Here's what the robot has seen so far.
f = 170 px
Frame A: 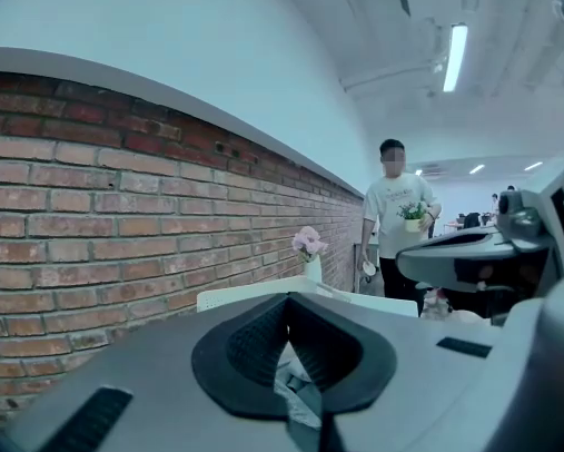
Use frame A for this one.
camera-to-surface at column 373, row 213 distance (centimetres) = 119
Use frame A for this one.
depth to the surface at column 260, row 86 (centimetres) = 54
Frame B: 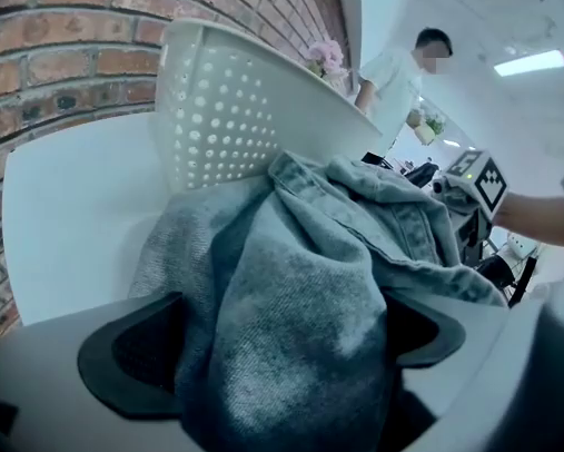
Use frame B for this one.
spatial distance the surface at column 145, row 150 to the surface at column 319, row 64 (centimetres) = 47
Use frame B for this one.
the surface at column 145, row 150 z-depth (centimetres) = 17
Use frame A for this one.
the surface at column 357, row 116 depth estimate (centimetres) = 229
